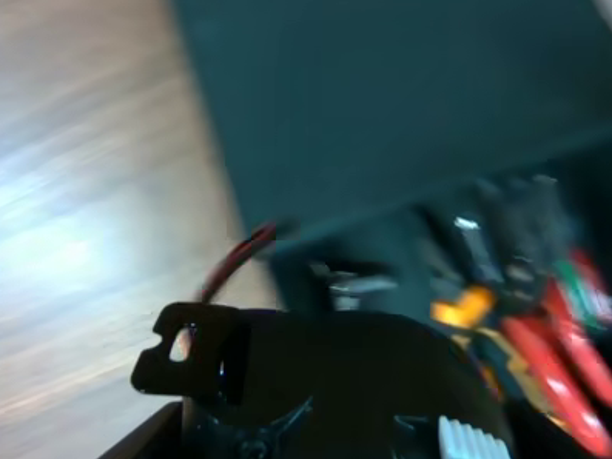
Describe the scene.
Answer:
A dark teal box or case sits on a pale wood-look surface, with a jumble of tools and small items in its open part, including some with red handles and something orange. A black device with a red and black wire fills the bottom of the view, with a pale ridged piece at its lower edge. The background is blurry.
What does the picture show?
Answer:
It shows a blurry close view of a dark teal container holding tools on a pale wood-look surface, with a black device in front.
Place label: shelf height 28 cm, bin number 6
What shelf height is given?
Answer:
The shelf height given is 28 cm.
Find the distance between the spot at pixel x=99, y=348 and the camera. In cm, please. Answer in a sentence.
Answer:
I'd say 31.1 centimetres.
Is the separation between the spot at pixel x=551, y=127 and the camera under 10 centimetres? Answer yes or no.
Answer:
no
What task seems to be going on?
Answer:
Perhaps picking or sorting tools.
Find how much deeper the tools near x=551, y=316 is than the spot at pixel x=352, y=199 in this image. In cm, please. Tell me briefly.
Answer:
Looks like 5.0 centimetres.
